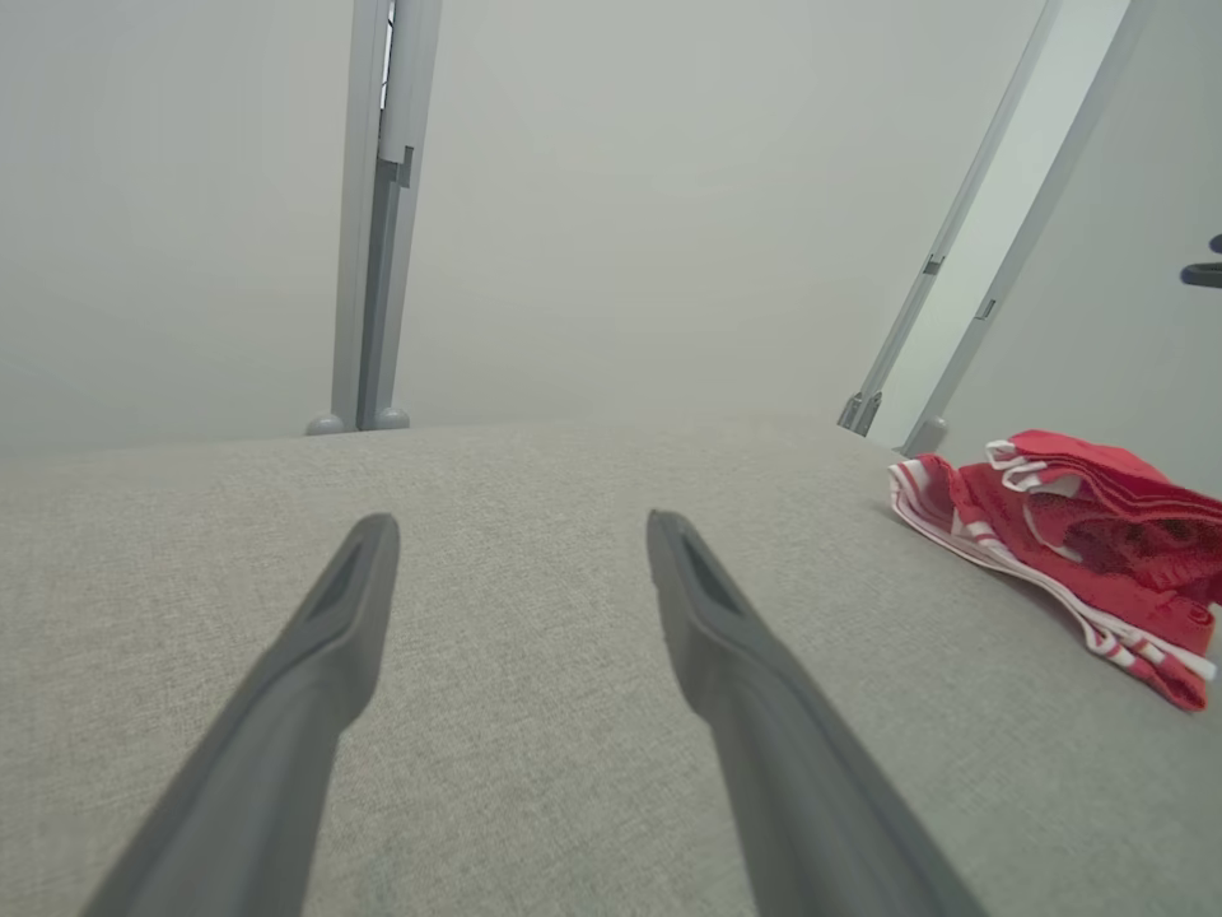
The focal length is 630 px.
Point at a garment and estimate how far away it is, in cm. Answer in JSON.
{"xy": [1106, 548], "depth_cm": 32.8}
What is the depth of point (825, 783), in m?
0.060
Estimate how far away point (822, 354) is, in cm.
105.8
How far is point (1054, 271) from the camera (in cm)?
96.5
